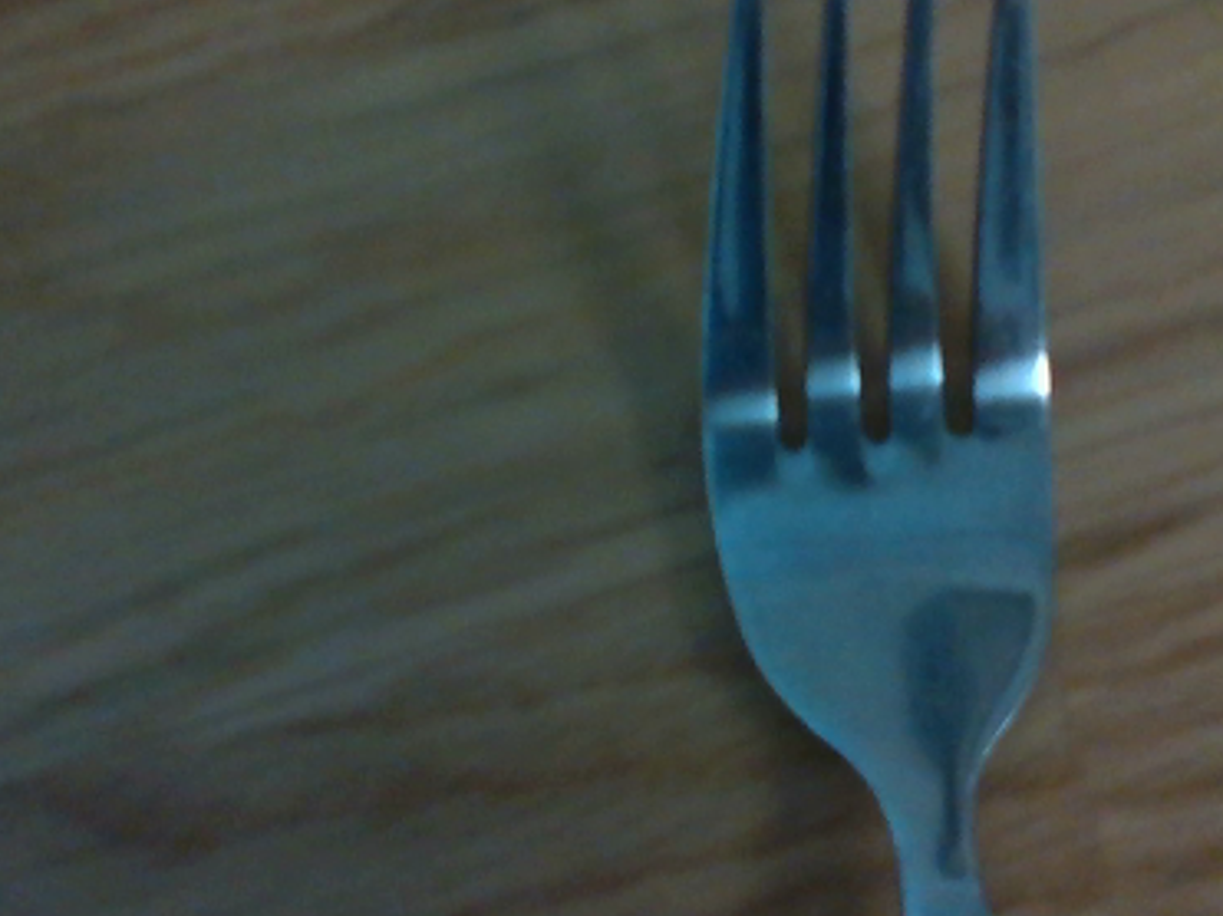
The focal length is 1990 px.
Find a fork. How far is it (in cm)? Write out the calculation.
Pixel: (888, 565)
Edge pixels: (723, 567), (1052, 559)
Size in pixels = sqrt((1052 - 723)^2 + (567 - 559)^2) = 329 px
Actual size: about 2.5 cm
Depth = focal length * actual size / size in pixels = 1990 * 2.5 / 329 = 15.1 cm
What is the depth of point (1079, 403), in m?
0.16
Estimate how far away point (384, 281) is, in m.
0.17
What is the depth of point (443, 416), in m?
0.17
